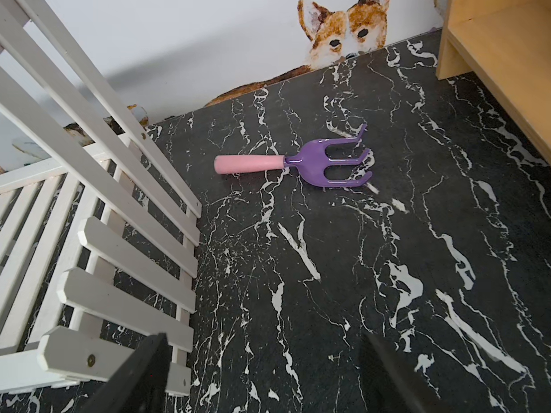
Question: how far is the hand from the purple-and-pink toy fork at the finger tips
Round it. Reply in plain English.
Answer: Distance from the fingertips to the purple-and-pink toy fork: 31 centimetres.

